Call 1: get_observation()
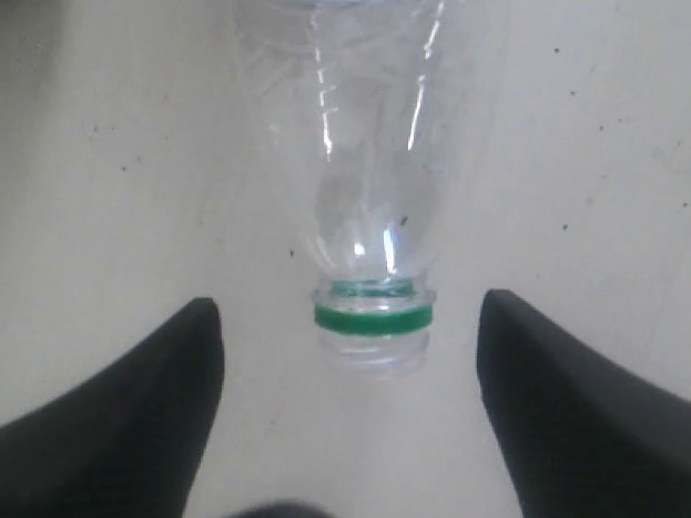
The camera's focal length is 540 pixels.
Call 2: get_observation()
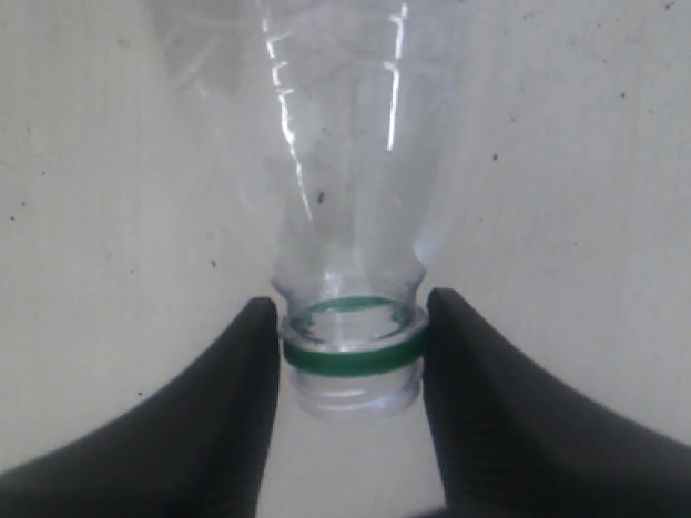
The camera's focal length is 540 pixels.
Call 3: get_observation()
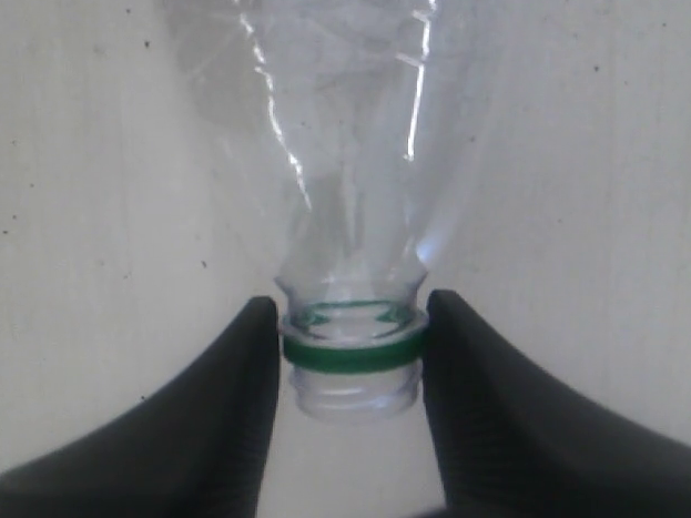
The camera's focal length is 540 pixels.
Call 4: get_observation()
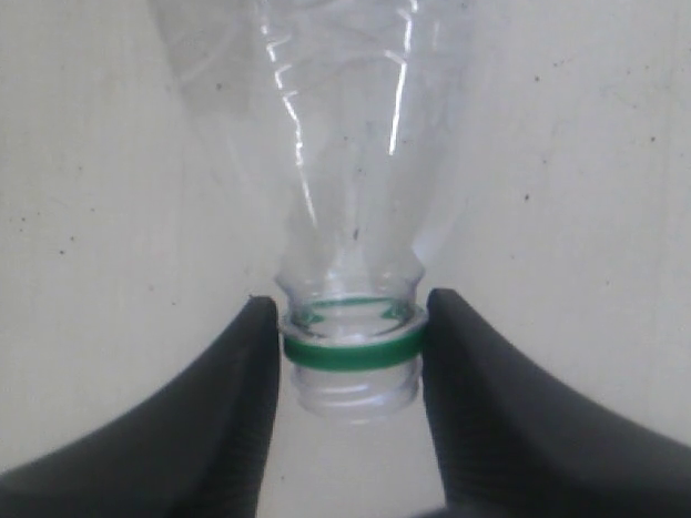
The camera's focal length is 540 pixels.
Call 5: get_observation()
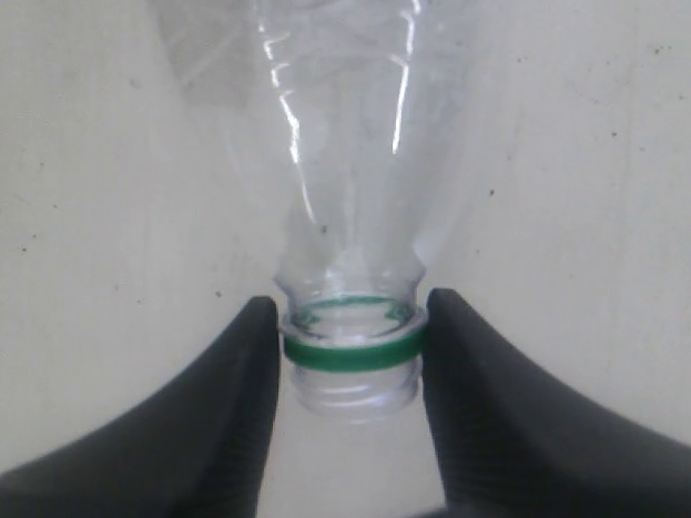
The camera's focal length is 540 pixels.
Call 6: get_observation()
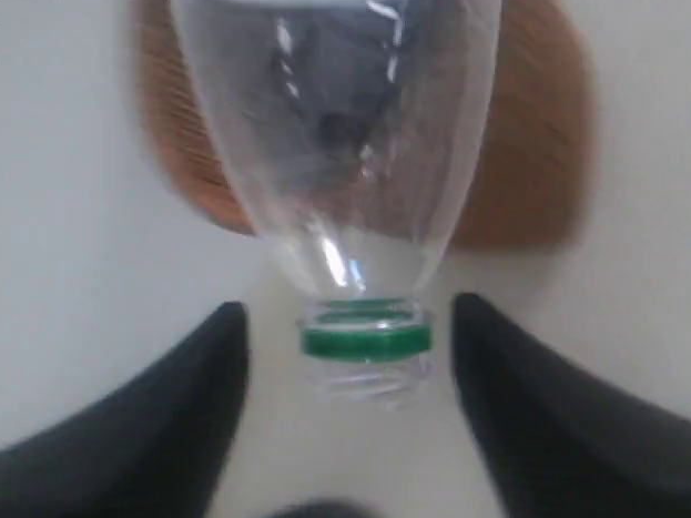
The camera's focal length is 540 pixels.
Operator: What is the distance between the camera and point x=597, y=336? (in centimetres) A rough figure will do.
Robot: 32
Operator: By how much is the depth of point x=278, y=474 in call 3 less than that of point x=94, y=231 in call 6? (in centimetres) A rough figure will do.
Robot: 17
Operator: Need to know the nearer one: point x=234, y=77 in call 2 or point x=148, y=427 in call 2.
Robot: point x=148, y=427 in call 2
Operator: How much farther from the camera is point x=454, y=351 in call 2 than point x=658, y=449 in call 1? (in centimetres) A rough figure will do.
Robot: 4
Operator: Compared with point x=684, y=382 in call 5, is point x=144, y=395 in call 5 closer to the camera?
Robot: no
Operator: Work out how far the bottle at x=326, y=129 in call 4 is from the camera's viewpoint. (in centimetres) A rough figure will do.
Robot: 13
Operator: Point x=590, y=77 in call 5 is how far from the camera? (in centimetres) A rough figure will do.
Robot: 11
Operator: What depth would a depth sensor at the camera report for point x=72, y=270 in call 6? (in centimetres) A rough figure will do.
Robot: 34
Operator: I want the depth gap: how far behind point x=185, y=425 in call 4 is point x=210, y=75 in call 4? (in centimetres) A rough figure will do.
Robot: 6
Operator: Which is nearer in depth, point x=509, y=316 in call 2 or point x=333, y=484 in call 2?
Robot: point x=509, y=316 in call 2
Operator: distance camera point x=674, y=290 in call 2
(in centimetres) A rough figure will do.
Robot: 12
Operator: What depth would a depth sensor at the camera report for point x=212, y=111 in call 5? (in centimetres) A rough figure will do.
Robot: 14
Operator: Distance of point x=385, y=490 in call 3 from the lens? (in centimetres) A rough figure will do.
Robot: 15
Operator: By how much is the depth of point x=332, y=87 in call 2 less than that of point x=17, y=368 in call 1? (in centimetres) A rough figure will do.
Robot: 8
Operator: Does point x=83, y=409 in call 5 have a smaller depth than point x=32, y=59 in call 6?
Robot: yes
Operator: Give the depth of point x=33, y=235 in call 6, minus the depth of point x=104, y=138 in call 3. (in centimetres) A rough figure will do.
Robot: 20
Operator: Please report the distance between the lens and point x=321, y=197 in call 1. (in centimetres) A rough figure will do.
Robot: 16
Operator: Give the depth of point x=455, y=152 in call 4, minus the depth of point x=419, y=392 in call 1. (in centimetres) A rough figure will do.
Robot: -3
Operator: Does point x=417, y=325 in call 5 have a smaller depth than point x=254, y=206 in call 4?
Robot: yes
